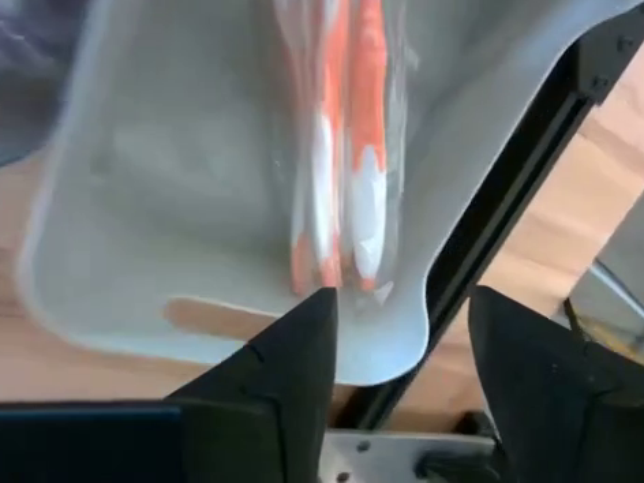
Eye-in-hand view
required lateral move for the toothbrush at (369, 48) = left
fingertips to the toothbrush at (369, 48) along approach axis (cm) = 6.2
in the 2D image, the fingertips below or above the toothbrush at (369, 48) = below
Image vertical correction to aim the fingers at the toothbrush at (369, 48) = up
